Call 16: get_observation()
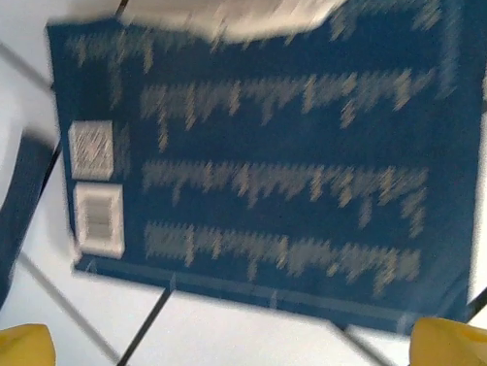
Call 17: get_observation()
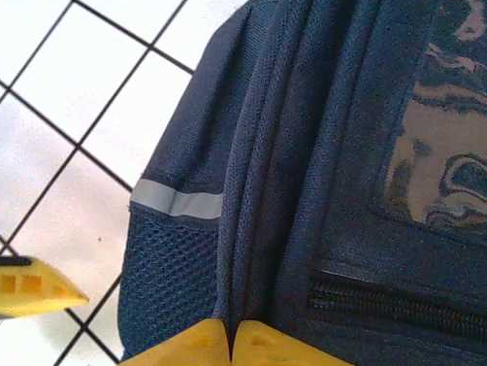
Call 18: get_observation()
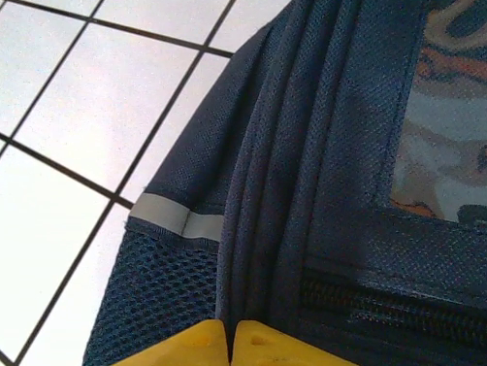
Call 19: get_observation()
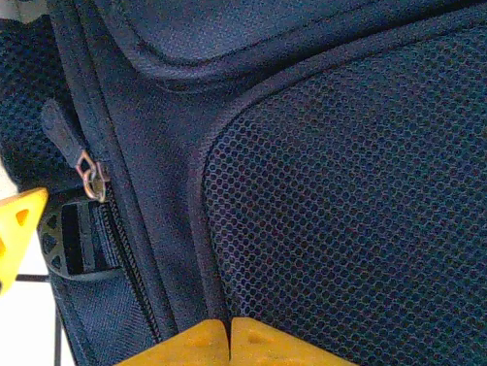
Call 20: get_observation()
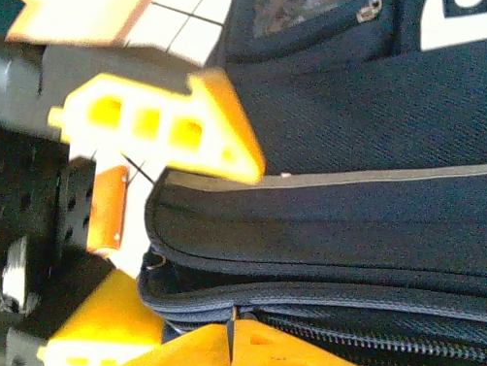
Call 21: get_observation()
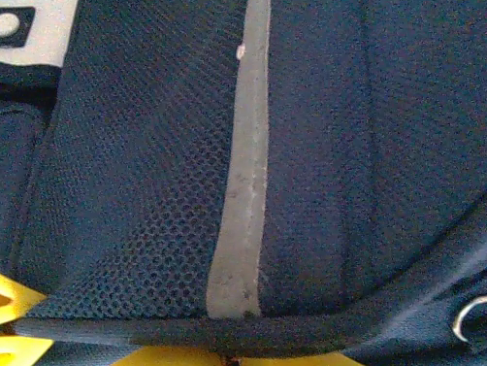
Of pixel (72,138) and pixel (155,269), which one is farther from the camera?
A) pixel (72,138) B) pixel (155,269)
A
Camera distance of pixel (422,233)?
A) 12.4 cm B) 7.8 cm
B
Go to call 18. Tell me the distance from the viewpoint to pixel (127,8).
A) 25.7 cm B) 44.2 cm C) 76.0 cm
A
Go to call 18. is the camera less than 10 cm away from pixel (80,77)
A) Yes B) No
B
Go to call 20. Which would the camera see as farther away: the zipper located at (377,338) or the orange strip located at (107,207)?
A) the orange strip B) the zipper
A
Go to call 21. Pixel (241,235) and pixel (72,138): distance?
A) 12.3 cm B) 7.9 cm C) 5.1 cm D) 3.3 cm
B
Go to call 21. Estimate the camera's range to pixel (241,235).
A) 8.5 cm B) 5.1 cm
A
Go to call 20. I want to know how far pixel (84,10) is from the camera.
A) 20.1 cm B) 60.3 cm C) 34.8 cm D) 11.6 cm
B
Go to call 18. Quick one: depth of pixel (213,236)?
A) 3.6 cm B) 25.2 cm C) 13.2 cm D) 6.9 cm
C
